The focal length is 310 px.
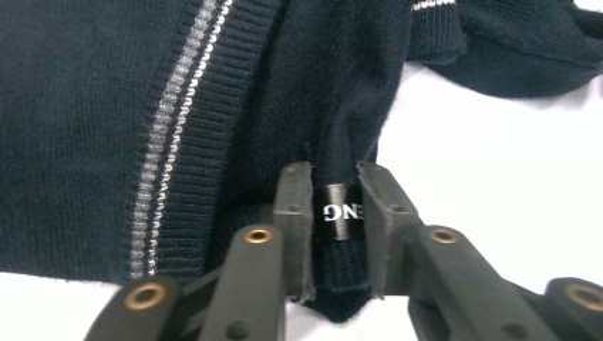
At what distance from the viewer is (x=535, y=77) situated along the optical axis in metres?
0.159

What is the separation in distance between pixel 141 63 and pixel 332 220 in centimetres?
9.1

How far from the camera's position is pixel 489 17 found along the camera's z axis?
153mm

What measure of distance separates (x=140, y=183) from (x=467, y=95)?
16.5 cm

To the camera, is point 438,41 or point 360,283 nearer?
point 360,283

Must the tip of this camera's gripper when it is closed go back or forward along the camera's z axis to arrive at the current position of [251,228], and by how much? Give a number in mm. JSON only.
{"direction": "back", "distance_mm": 40}

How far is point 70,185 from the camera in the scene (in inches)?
4.60

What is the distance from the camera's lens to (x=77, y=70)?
0.119 m

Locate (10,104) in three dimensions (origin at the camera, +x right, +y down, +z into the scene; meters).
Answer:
(-0.112, -0.025, 0.117)

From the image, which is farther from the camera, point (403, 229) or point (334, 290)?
point (334, 290)

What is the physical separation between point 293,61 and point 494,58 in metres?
0.118

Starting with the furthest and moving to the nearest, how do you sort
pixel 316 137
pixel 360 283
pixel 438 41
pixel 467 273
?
pixel 438 41 → pixel 316 137 → pixel 360 283 → pixel 467 273

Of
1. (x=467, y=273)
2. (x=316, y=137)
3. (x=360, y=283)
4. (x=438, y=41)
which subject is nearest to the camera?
(x=467, y=273)

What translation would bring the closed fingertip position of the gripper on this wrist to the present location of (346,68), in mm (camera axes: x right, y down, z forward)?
(7, -46, 2)

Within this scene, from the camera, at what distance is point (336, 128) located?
11.3cm

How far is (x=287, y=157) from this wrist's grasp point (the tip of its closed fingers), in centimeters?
2.0

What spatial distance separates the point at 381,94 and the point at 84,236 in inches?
4.68

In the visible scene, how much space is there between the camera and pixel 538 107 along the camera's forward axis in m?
0.166

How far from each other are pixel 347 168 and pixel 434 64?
0.102 meters

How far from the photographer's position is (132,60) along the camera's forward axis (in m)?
0.116

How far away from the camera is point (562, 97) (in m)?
0.168

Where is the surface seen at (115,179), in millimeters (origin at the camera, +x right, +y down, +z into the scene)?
(-70, 3, 115)

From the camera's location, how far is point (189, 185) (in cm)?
10.9

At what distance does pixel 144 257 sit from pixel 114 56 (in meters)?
0.078

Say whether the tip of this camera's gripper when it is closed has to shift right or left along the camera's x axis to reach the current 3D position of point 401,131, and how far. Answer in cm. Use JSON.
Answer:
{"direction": "right", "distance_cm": 4.2}

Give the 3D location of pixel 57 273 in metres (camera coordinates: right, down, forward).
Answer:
(-0.094, 0.040, 0.118)
